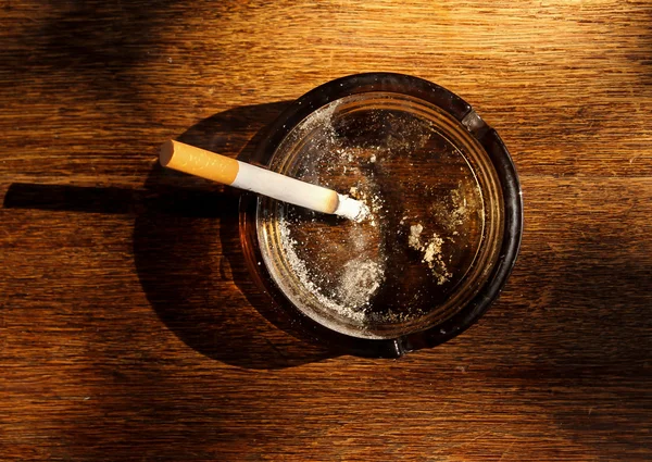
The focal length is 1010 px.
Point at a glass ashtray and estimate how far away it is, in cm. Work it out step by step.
Location: (405, 223)
Endpoints: (362, 353), (410, 77)
Apparent size = sqrt((410 - 362)^2 + (353 - 77)^2) = 280 px
True size: about 9.0 cm
Distance = focal length * true size / apparent size = 1010 * 9.0 / 280 = 32.5 cm
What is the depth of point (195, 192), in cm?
33.8
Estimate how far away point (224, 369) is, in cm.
34.0
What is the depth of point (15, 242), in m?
0.342
